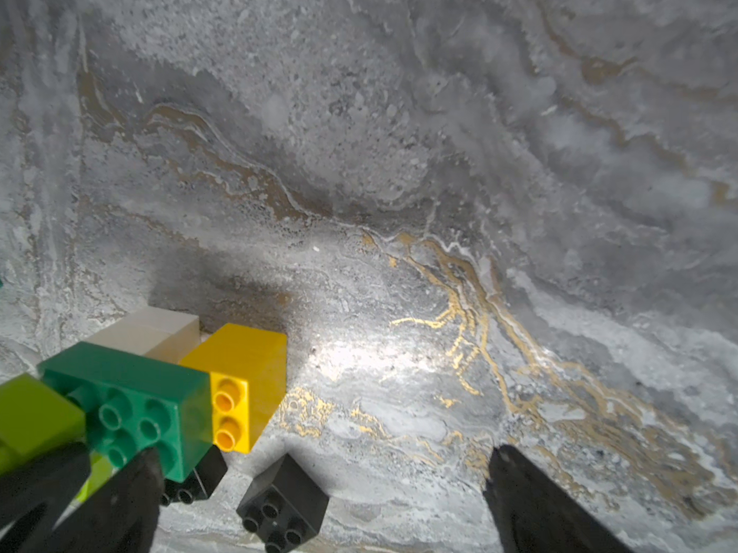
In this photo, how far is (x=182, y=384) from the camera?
120mm

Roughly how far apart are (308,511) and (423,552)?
0.202ft

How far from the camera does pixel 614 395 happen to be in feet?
0.477

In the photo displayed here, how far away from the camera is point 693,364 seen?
13.8 centimetres

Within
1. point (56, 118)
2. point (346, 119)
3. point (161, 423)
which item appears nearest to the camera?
point (161, 423)

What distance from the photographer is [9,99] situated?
0.518 feet

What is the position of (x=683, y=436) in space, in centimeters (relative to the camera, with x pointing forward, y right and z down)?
(14.5, 11.4, 5.5)

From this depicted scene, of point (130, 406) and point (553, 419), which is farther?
point (553, 419)

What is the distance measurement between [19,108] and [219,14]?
0.122m

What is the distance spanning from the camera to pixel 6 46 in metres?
0.150

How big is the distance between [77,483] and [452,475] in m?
0.150

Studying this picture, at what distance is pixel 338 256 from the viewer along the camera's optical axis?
0.150 m

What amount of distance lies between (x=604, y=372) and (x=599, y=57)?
102 mm

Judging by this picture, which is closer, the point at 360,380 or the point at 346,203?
the point at 346,203

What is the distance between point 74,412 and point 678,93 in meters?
0.219

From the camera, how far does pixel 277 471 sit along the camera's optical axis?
0.570 feet

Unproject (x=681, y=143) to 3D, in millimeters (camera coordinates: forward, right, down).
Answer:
(120, 96, -39)

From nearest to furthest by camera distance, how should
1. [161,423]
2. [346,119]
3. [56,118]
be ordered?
1. [161,423]
2. [346,119]
3. [56,118]

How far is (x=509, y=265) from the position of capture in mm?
139

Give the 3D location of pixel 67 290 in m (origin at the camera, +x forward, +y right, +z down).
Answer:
(0.183, -0.172, 0.007)

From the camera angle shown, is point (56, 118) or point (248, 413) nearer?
point (248, 413)

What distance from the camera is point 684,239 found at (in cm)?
12.8

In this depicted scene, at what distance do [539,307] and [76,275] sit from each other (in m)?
0.229
